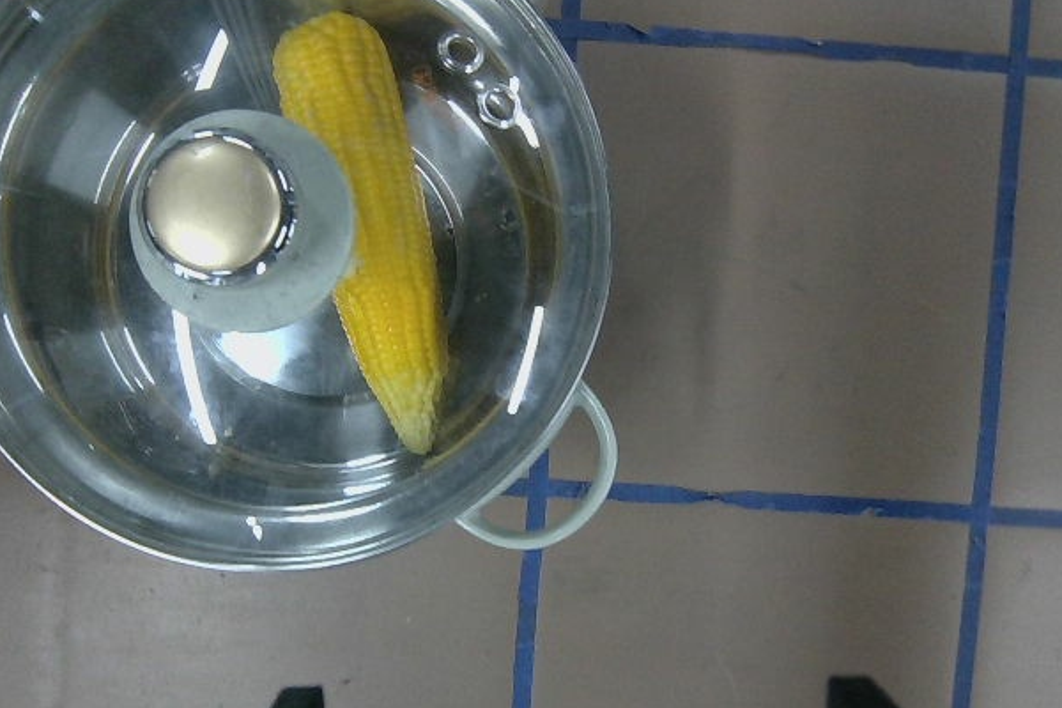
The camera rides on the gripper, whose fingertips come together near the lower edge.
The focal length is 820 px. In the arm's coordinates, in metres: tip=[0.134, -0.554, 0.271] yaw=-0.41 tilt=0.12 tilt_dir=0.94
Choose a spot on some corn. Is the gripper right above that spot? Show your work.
Corn: at (335, 75)
Spot straight below the gripper: (530, 548)
Gap right in the picture ≈ -0.073 m
Gap up in the picture ≈ 0.190 m
Picture right, in the arm's axes = (cos(yaw), sin(yaw)) = (cos(-0.41), sin(-0.41)) = (0.917, -0.399)
Picture up, in the arm's axes = (-sin(yaw), cos(yaw)) = (0.399, 0.917)
Move = gap right × picture right + gap up × picture up = -0.073 × (0.917, -0.399) + 0.190 × (0.399, 0.917) = (0.009, 0.203) m
Target = tip + move = (0.134, -0.554) + (0.009, 0.203) = (0.143, -0.351) m
Distance to move = √(0.009² + 0.203²) = 0.203 m
Lined up (within 0.02 m)? 0.203 ≥ 0.02, so no
